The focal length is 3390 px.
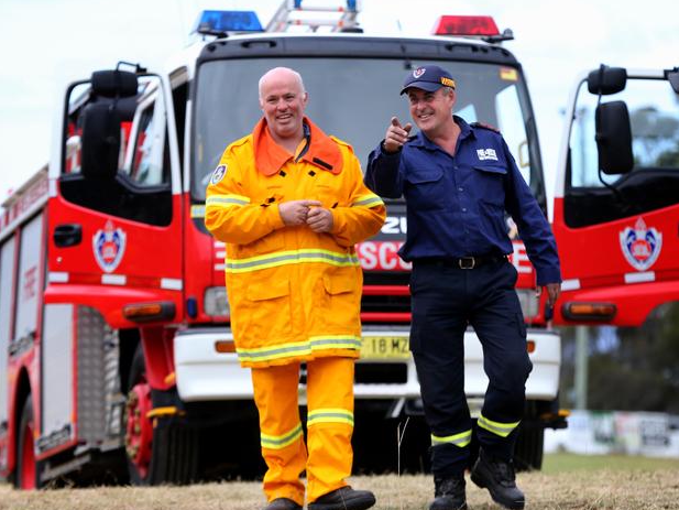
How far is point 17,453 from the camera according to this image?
29.1 m

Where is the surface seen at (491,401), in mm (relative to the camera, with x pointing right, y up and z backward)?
(660, -636, -14718)

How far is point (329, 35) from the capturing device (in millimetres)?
21219

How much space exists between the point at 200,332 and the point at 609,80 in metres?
2.82

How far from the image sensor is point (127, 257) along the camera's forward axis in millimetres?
20985

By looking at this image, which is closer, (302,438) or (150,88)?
(302,438)

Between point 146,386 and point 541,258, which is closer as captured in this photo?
point 541,258

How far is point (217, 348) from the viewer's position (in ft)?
65.4

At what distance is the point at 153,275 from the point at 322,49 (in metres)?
1.78

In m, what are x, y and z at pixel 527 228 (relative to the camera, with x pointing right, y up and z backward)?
(0.83, 0.12, -15.00)

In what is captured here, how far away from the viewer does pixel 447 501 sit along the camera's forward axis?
14531mm

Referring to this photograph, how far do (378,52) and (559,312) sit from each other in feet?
6.58

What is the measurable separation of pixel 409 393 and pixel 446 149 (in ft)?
19.7

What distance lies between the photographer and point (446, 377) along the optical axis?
14.7 m

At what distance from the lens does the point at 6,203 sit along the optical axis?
100.0ft

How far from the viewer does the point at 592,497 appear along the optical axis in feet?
52.4

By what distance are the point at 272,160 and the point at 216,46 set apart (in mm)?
6386

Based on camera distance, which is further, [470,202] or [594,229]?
[594,229]

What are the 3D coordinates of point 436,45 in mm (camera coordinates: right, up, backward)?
(614, 1327, -21484)

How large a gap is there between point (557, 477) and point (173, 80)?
361cm

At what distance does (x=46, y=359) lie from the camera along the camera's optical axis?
2574 centimetres
